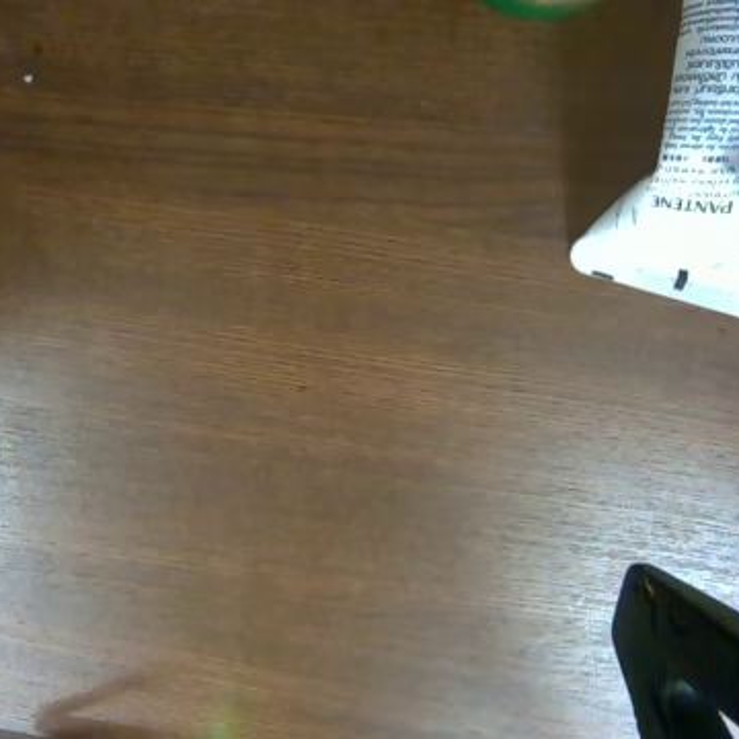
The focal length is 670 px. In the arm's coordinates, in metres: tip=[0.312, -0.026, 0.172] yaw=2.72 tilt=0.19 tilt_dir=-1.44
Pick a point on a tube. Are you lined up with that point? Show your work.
Tube: at (696, 239)
Spot straight below the gripper: (334, 323)
Gap right in the image ≈ 0.113 m
Gap up in the image ≈ 0.042 m
Image right, in the arm's axes = (cos(yaw), sin(yaw)) = (cos(2.72), sin(2.72)) = (-0.912, 0.409)
Image up, in the arm's axes = (-sin(yaw), cos(yaw)) = (-0.409, -0.912)
Move = gap right × image right + gap up × image up = 0.113 × (-0.912, 0.409) + 0.042 × (-0.409, -0.912) = (-0.120, 0.008) m
Goal = tip + move = (0.312, -0.026) + (-0.120, 0.008) = (0.192, -0.018) m
Length of the move = √((-0.120)² + 0.008²) = 0.120 m
Lined up (within 0.02 m)? 0.120 ≥ 0.02, so no
